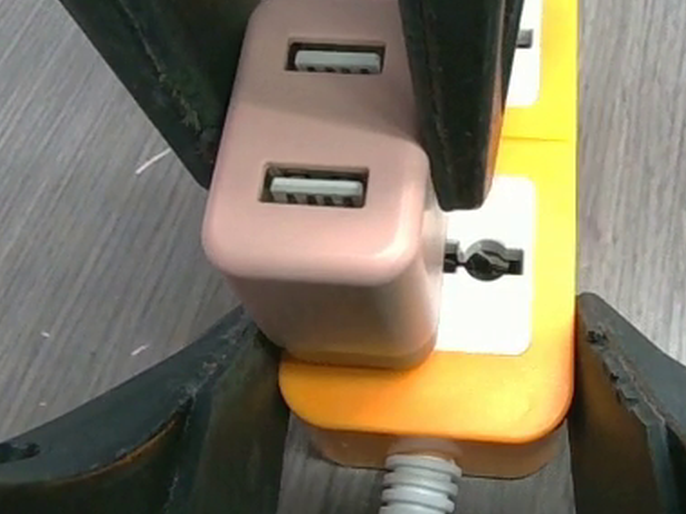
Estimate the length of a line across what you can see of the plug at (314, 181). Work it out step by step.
True span: about 2.6 cm
Opposite edges: (212, 181), (429, 181)
Span in the image = 429 - 212 = 217 px
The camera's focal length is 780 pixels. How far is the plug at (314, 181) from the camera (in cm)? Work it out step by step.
Distance from the camera = focal length * true span / span in the image = 780 * 2.6 / 217 = 9.3 cm
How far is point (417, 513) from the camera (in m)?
0.127
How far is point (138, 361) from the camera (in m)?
0.164
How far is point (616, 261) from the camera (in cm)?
17.3
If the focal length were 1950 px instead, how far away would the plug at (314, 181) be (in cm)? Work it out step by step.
Distance from the camera = focal length * true span / span in the image = 1950 * 2.6 / 217 = 23.4 cm
